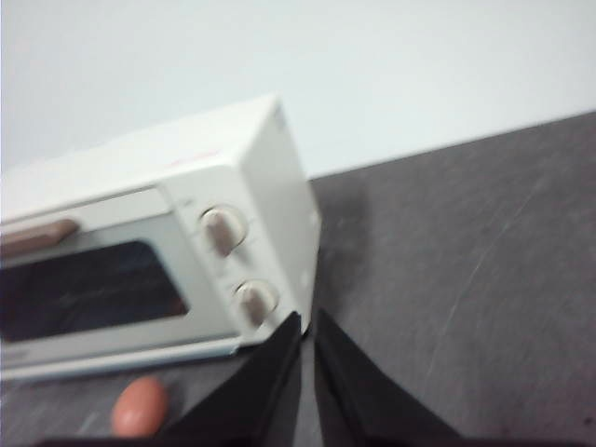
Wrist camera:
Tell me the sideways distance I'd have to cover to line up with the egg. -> left: 139mm
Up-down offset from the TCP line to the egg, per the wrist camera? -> down: 203mm
